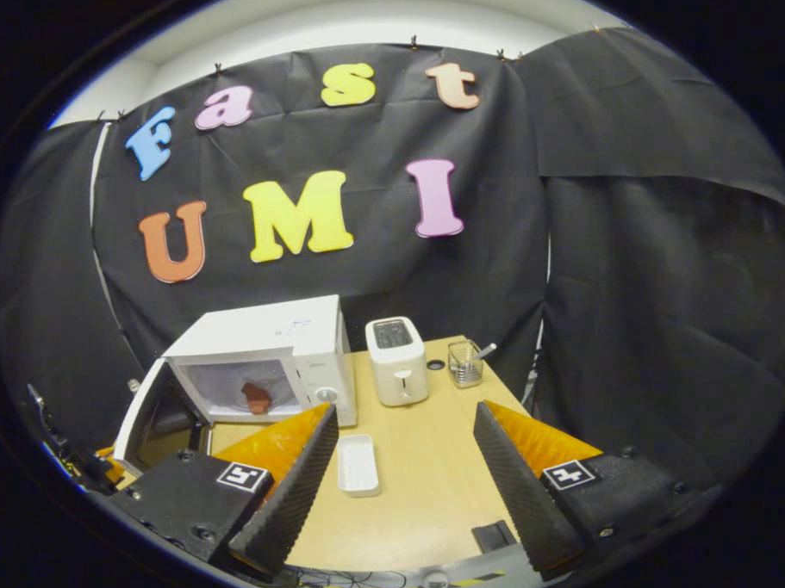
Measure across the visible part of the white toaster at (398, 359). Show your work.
True size ~ 12.0 cm
Edges: (372, 365), (424, 355)
Size in the image = sqrt((424 - 372)**2 + (365 - 355)**2) = 53 px
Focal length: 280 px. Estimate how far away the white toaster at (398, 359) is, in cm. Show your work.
Depth = focal length * true size / size in the image = 280 * 12.0 / 53 = 63.4 cm
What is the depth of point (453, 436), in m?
0.528
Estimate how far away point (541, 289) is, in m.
1.032
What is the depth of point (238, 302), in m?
0.865
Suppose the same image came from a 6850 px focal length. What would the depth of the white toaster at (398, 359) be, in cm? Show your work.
Depth = focal length * true size / size in the image = 6850 * 12.0 / 53 = 1550.9 cm
